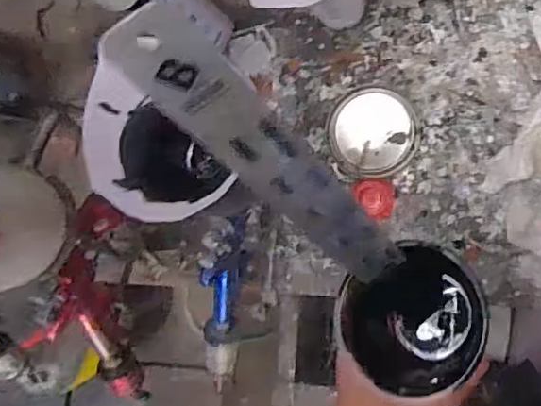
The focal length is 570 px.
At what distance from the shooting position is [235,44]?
2.150ft

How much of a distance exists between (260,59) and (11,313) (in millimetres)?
400

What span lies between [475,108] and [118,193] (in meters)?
0.362

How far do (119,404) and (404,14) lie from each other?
1.466 meters

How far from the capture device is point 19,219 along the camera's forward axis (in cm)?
43.9

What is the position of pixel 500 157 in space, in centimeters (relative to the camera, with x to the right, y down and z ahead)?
(22.7, -4.5, 52.6)

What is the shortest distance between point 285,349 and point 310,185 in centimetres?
46.8

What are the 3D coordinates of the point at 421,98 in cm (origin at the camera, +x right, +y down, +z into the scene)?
(16.1, -11.1, 57.4)

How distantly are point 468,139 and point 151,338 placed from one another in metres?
1.144

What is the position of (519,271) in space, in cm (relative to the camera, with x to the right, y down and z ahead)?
(25.0, 6.8, 54.4)

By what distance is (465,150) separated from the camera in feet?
1.842

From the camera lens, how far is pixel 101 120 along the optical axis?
1.297 feet

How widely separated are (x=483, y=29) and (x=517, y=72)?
59 millimetres

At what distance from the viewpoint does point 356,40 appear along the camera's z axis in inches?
23.94

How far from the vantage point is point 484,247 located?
55.8 centimetres

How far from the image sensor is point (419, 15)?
1.909 feet

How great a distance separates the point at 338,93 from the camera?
2.001 ft

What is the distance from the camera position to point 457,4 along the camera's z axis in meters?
0.569
